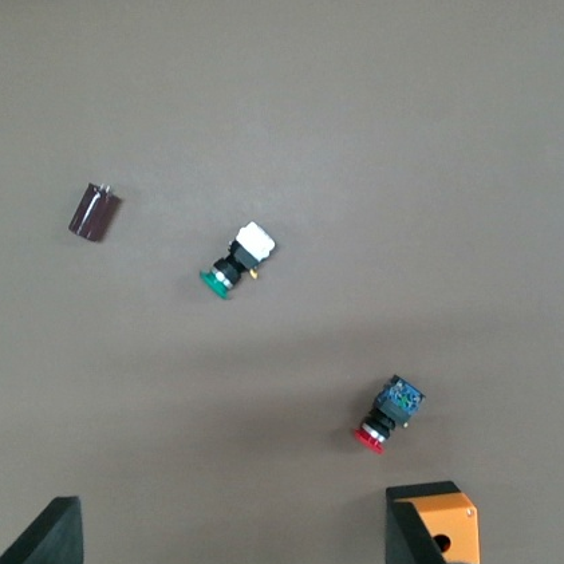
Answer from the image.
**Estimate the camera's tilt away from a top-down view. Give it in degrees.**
3°

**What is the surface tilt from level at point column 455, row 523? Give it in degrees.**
0°

